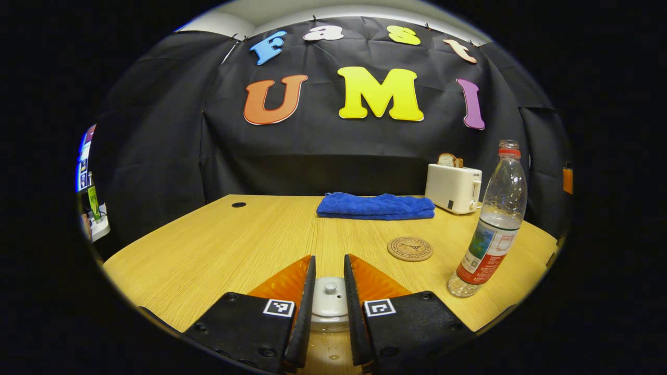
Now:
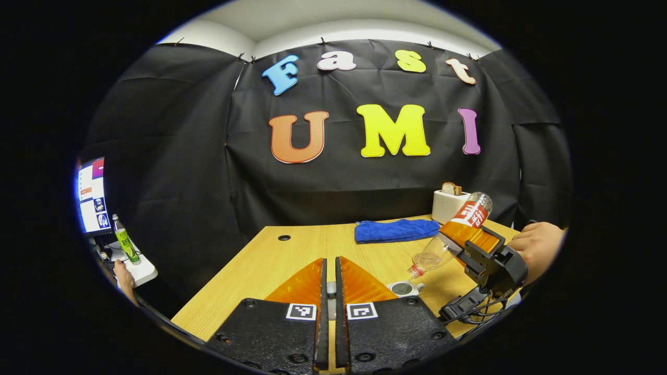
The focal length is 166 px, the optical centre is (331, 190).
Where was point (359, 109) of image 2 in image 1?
[341, 71]
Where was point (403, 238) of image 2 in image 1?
[380, 215]
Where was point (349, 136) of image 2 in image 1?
[328, 97]
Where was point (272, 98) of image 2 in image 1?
[254, 67]
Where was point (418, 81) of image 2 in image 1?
[411, 51]
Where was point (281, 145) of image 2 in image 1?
[253, 108]
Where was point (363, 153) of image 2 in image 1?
[342, 113]
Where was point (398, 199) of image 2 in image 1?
[382, 169]
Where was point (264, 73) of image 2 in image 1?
[252, 47]
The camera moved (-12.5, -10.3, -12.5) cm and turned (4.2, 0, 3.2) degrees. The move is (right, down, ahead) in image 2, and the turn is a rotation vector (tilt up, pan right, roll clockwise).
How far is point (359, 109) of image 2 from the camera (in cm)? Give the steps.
Same point in image 1: (341, 71)
Lens distortion: too large to triangulate
Estimated depth ~ 71.3 cm
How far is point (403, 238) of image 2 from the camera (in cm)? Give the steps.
Same point in image 1: (380, 215)
Lens distortion: too large to triangulate
Estimated depth ~ 55.3 cm
